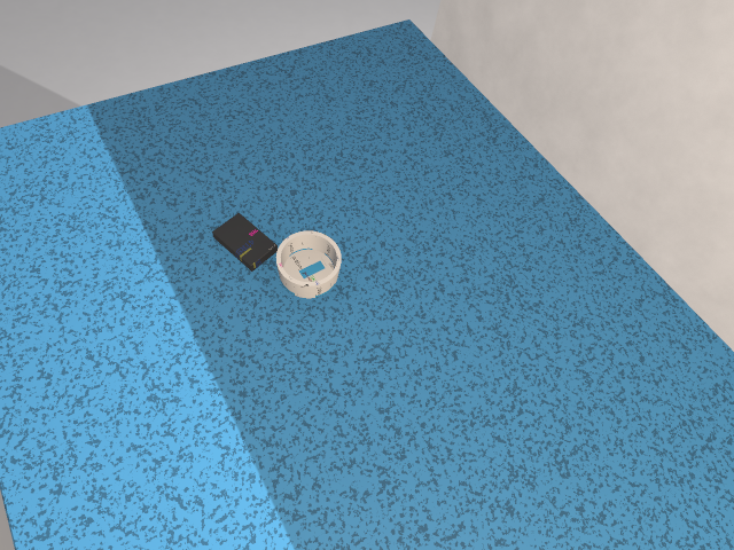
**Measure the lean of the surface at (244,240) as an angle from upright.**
Approx. 90°

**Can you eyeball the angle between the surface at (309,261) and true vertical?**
Approx. 90°

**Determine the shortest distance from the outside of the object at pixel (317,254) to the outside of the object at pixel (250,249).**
Approx. 0.4 in

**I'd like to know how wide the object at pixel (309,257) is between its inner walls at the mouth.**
Approx. 2.4 in

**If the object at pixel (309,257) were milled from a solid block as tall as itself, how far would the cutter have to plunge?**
Approx. 1.1 in

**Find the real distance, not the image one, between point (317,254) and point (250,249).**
Approx. 3.0 in

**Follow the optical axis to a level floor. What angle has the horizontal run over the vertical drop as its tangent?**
Approx. 30°

